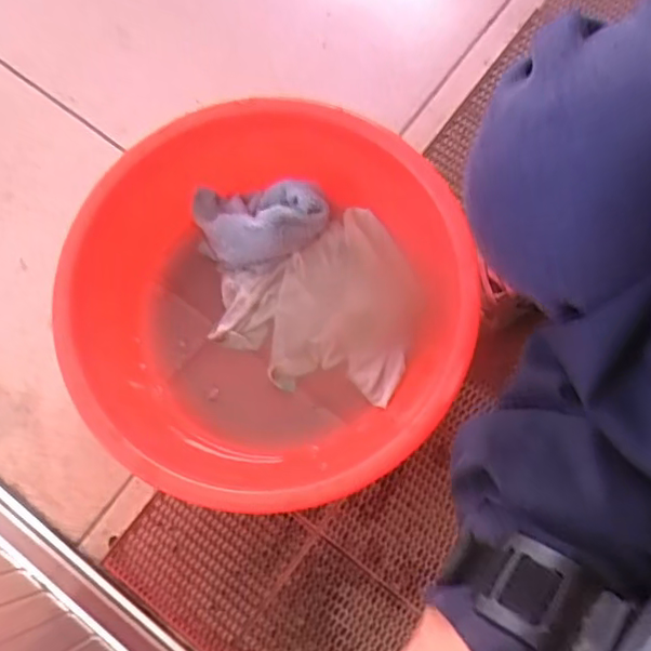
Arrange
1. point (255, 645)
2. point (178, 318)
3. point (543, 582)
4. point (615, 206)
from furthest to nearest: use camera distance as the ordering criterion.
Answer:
point (178, 318) → point (255, 645) → point (543, 582) → point (615, 206)

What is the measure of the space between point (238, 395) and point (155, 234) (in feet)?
0.604

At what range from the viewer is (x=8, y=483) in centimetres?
66.9

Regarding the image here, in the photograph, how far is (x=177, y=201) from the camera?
0.673 m

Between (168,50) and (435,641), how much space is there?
0.772m

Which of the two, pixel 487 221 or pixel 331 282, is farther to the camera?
pixel 331 282

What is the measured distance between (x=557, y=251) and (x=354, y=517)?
1.475 ft

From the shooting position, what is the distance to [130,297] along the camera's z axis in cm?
65.6

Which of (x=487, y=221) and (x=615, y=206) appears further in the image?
(x=487, y=221)

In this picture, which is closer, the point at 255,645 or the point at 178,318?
the point at 255,645

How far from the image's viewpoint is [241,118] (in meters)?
0.618

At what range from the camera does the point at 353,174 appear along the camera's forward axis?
647 millimetres

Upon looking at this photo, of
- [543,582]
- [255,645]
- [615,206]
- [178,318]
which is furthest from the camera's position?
[178,318]

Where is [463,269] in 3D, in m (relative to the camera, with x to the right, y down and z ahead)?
(0.123, -0.050, 0.592)

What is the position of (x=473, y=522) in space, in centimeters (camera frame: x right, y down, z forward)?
(6.5, 8.7, 29.4)

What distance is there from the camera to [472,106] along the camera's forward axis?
74.4cm

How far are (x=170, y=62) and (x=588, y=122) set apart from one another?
0.732 meters

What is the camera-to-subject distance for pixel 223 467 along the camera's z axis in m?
0.589

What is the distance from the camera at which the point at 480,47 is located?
2.462ft

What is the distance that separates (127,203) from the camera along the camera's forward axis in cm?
63.9

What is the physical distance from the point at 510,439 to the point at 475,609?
7.1 centimetres

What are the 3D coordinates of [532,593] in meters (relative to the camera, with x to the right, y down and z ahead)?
(0.079, 0.102, 0.253)

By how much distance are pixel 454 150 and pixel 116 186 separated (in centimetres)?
35.8
